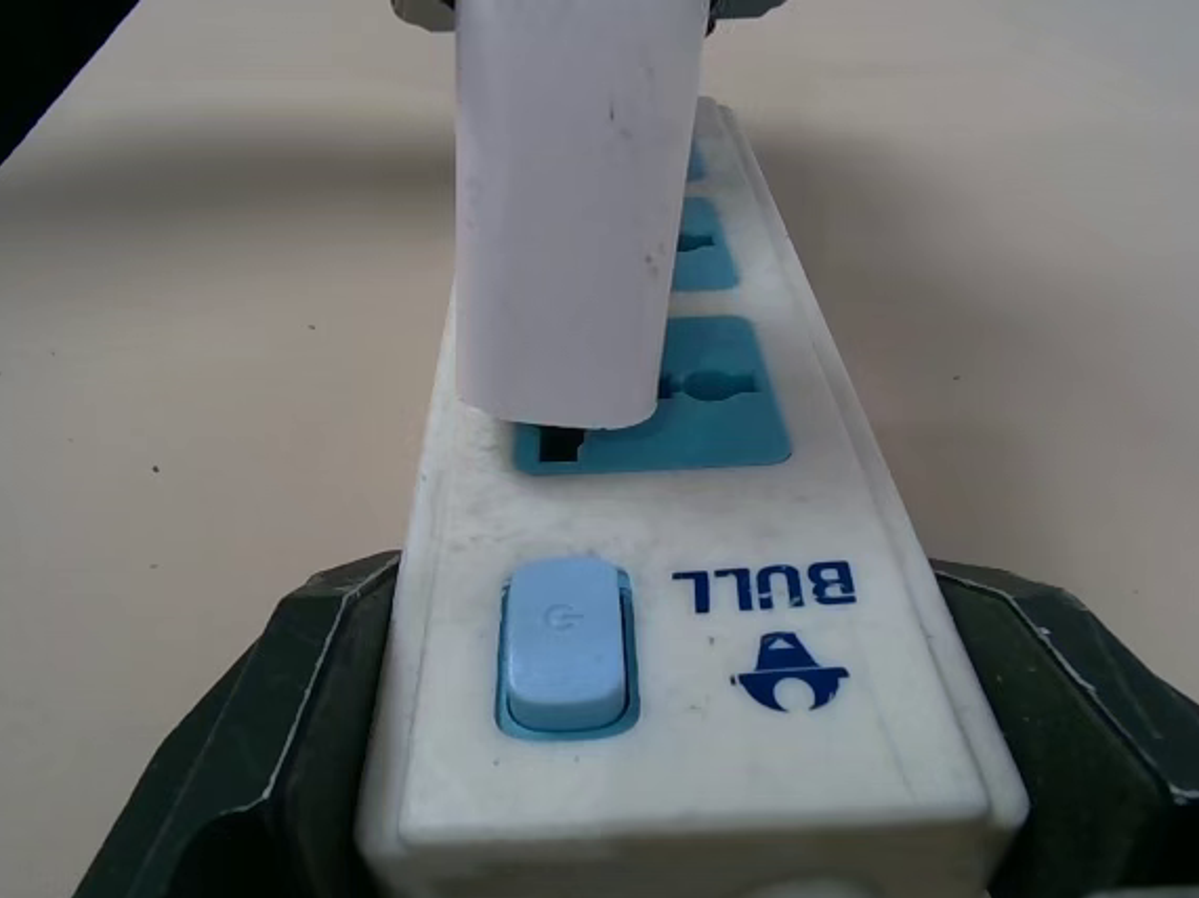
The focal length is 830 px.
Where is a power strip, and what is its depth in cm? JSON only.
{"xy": [813, 743], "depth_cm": 6.8}
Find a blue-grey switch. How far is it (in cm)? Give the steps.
Pixel: (565, 609)
Edge pixels: (502, 645), (624, 645)
Apparent span = 624 - 502 = 122 px
Physical span ~ 1.1 cm
Distance from the camera = focal length * physical span / apparent span = 830 * 1.1 / 122 = 7.5 cm
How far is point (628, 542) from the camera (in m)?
0.08
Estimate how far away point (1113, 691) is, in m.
0.06
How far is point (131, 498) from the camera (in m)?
0.14
